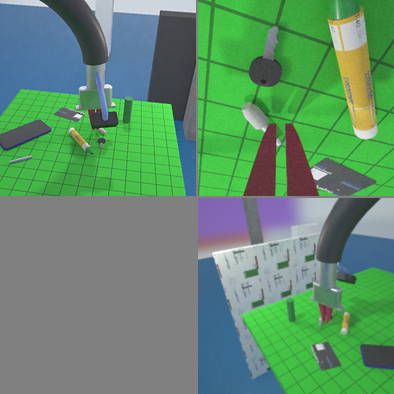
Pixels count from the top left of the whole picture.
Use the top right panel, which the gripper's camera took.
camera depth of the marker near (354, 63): 4.2 inches
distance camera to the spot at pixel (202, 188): 9.0 inches
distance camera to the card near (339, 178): 8.7 inches
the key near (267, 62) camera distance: 4.7 inches
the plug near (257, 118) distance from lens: 5.5 inches
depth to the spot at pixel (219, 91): 5.4 inches
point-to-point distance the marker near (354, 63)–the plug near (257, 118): 3.1 inches
